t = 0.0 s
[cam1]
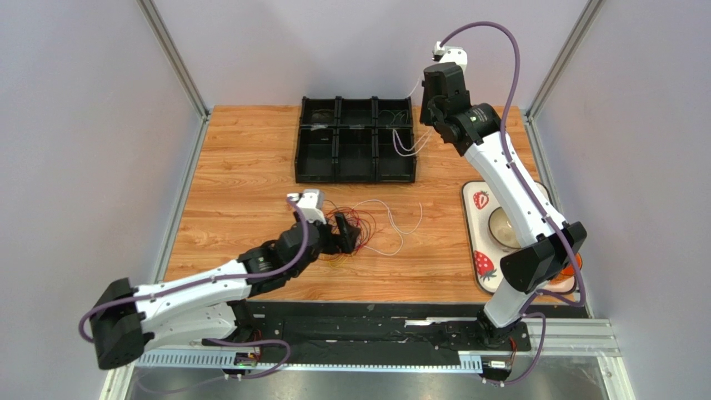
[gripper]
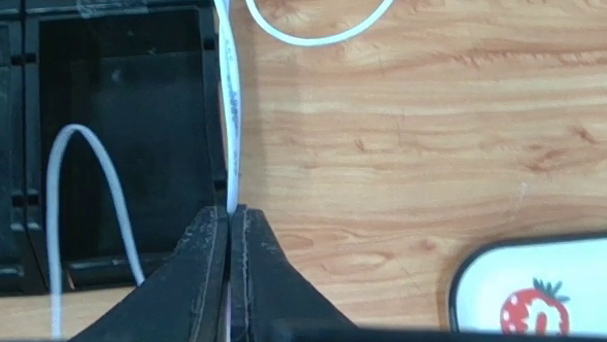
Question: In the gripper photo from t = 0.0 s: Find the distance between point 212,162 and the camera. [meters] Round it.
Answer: 0.42 meters

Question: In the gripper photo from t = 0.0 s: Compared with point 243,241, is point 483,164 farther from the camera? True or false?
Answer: true

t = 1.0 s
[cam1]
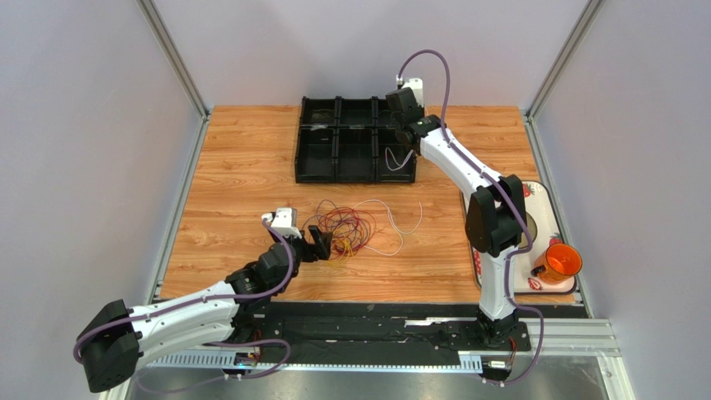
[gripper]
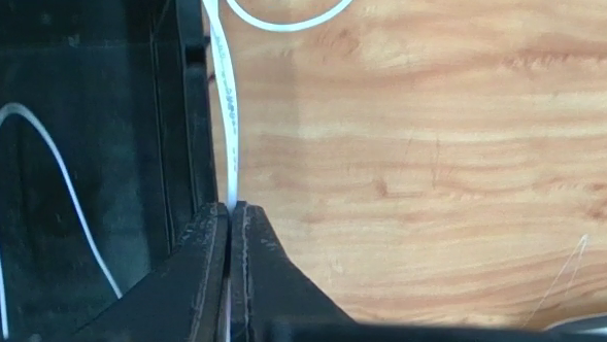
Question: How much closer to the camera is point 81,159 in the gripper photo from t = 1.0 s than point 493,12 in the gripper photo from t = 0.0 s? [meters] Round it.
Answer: 0.22 meters

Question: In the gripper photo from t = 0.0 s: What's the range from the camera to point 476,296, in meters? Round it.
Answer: 0.46 meters

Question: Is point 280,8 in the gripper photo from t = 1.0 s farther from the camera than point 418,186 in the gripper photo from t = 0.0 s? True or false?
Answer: false

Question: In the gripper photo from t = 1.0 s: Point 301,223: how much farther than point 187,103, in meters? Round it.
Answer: 0.09 meters

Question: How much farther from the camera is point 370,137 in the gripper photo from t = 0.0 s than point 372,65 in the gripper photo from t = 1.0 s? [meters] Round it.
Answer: 0.15 meters

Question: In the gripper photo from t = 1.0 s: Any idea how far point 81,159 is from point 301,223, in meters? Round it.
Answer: 0.11 meters

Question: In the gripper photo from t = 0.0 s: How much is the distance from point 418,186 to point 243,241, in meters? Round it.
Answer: 0.38 meters

